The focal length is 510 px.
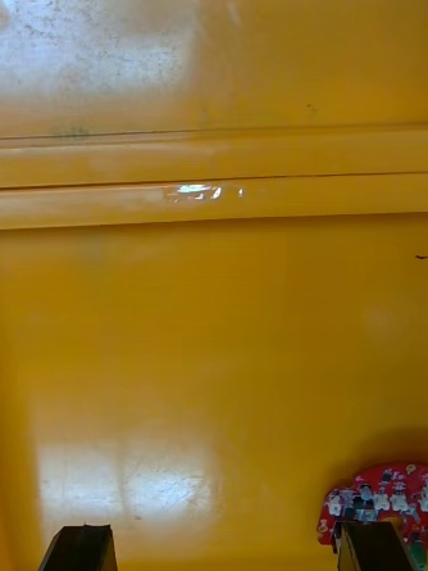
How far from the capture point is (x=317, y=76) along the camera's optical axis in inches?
9.62

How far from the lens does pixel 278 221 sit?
0.263 metres

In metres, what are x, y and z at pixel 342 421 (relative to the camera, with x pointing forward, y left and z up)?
(0.294, -0.076, -0.081)

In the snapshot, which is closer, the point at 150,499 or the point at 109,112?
the point at 109,112

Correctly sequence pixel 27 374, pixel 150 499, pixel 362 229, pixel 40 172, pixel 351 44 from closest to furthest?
1. pixel 40 172
2. pixel 351 44
3. pixel 362 229
4. pixel 27 374
5. pixel 150 499

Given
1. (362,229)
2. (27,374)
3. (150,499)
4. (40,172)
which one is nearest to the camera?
(40,172)

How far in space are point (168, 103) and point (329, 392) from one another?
17.9 centimetres

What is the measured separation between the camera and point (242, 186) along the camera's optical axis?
195 millimetres

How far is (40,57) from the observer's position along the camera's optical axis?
24.4 cm

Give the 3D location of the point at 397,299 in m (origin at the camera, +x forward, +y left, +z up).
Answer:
(0.274, -0.101, -0.008)

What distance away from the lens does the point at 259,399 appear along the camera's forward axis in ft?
0.952

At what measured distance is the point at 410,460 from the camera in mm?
300

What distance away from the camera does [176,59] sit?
0.799 feet

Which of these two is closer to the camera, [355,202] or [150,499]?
[355,202]

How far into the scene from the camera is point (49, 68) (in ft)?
0.806

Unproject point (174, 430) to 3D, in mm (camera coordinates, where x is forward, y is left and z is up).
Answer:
(296, 23, -86)

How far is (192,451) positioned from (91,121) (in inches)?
7.57

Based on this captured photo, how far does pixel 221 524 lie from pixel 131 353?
12.8 cm

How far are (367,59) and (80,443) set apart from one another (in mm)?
260

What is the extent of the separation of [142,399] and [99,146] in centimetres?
15.4

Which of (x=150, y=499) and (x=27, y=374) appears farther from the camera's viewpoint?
(x=150, y=499)

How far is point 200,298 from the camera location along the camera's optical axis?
27.4cm

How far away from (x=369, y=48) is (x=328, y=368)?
6.58 inches
